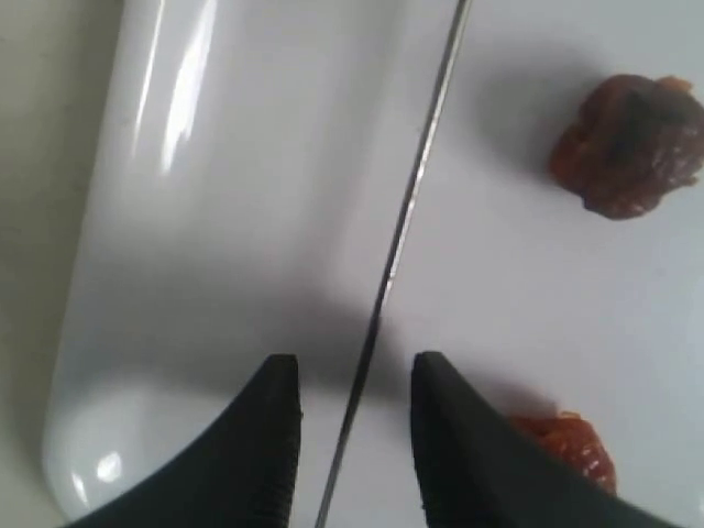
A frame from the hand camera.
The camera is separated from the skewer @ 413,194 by 120 mm.
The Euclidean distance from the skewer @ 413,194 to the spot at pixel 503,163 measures 20 mm.
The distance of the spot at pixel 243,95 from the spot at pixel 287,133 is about 12 mm.
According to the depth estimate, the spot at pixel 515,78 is 114 mm from the camera.
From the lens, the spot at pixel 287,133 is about 117 mm away.
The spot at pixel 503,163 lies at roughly 118 mm from the camera.
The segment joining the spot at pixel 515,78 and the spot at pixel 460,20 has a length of 17 mm.
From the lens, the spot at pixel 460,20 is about 111 mm away.
